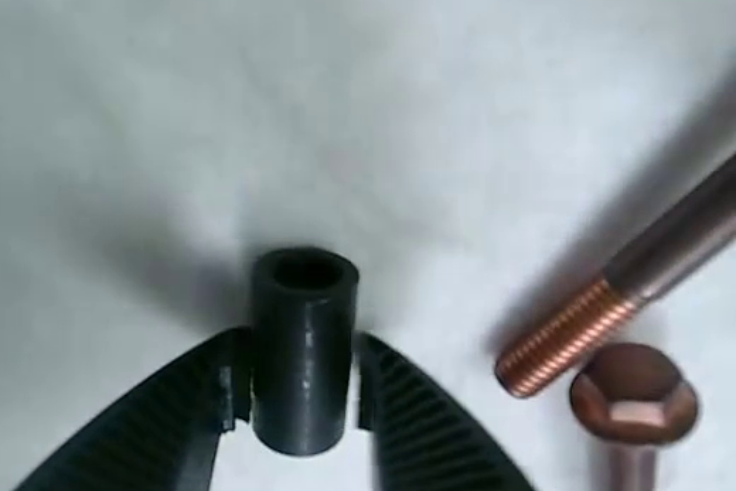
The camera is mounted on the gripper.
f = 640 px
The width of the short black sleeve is 19 millimetres.
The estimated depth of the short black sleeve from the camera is 111 millimetres.
